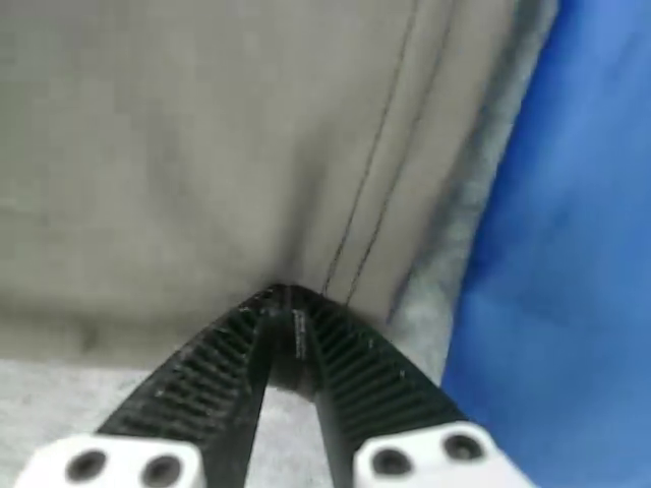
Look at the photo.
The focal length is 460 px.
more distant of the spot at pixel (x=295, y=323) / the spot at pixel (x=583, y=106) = spot at pixel (x=295, y=323)
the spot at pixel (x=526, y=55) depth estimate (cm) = 10
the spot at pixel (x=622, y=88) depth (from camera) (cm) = 8
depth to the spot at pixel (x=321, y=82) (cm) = 10
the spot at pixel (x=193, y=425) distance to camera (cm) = 8
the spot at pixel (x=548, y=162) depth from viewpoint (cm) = 10
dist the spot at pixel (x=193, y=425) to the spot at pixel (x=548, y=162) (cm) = 9
